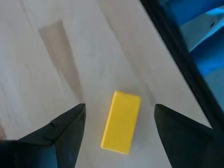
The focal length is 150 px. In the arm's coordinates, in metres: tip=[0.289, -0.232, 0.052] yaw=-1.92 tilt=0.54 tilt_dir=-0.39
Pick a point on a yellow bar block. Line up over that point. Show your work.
Yellow bar block: pixel (121, 122)
Where the gripper would land: (117, 112)
Error right in the image ≈ 0.003 m
Error up in the image ≈ -0.009 m
Image right, in the arm's axes = (cos(yaw), sin(yaw)) = (cos(-1.92), sin(-1.92)) = (-0.342, -0.940)
Image up, in the arm's axes = (-sin(yaw), cos(yaw)) = (0.940, -0.342)
Move = error right · image right + error up · image up = 0.003 · (-0.342, -0.940) + (-0.009) · (0.940, -0.342) = (-0.009, 0.000) m
Goal = tip + move = (0.289, -0.232) + (-0.009, 0.000) = (0.280, -0.232) m
Length of the move = √((-0.009)² + 0.000²) = 0.009 m
Already lined up (within 0.02 m)? 0.009 < 0.02, so yes
